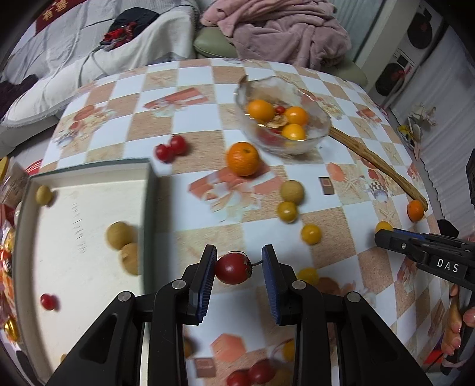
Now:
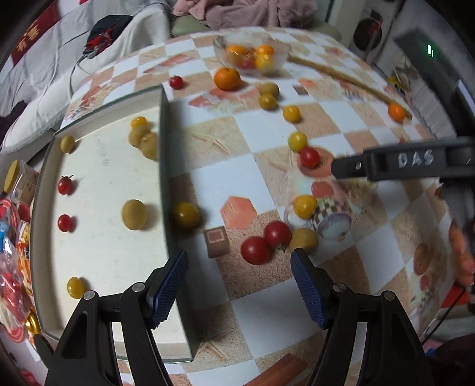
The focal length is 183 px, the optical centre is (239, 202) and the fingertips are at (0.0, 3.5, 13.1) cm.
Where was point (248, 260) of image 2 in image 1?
out of view
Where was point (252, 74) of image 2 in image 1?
[275, 151]
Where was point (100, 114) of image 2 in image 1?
[79, 173]
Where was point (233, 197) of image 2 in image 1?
[225, 335]
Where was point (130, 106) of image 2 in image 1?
[113, 172]
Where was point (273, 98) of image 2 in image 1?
[294, 209]
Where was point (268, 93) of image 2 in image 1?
[291, 203]
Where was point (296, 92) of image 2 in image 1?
[321, 189]
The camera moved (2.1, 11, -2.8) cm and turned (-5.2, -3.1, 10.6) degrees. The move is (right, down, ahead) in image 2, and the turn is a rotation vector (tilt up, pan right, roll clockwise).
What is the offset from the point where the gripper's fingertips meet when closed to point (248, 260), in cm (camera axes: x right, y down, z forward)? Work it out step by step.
In image 1: out of view, so can't triangulate
Estimated depth ~ 13.8 cm
Right of the camera = (x - centre x) * depth / focal length = (248 - 239) * 13.8 / 183 = 0.7 cm
Down from the camera = (y - centre y) * depth / focal length = (260 - 202) * 13.8 / 183 = 4.4 cm
Offset = (right, down, depth) - fingertips = (0.7, 4.4, 13.8) - (0.0, 3.5, 13.1) = (0.7, 0.9, 0.7) cm
Between the fingers? maybe
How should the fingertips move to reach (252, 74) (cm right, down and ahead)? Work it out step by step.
In image 1: (275, 151)
Lens distortion: too large to triangulate
Estimated depth ~ 23.1 cm
Right of the camera ~ 2.0 cm
Down from the camera ~ -19.8 cm
Offset = (right, down, depth) - fingertips = (2.0, -19.8, 23.1) - (0.0, 3.5, 13.1) = (2.0, -23.3, 10.0) cm
Between the fingers? no
